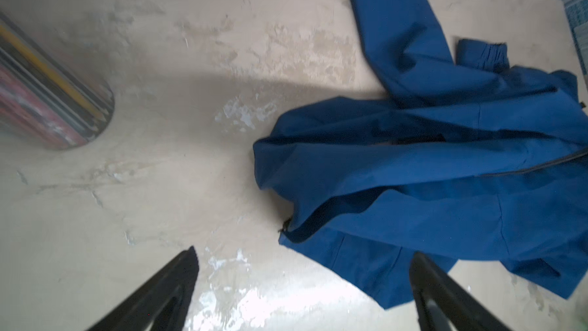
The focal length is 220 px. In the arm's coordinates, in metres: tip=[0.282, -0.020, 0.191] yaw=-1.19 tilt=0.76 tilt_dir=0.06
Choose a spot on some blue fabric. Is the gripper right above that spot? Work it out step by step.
Blue fabric: at (486, 219)
Spot straight below the gripper: (255, 222)
Gap right in the image ≈ 0.239 m
Gap up in the image ≈ 0.005 m
Image right, in the arm's axes = (cos(yaw), sin(yaw)) = (cos(-1.19), sin(-1.19)) = (0.372, -0.928)
Image up, in the arm's axes = (-sin(yaw), cos(yaw)) = (0.928, 0.372)
Move = gap right × image right + gap up × image up = 0.239 × (0.372, -0.928) + 0.005 × (0.928, 0.372) = (0.094, -0.220) m
New position = tip + move = (0.282, -0.020) + (0.094, -0.220) = (0.376, -0.240) m
Distance to move = √(0.094² + (-0.220)²) = 0.239 m
Lined up (within 0.02 m)? 0.239 ≥ 0.02, so no
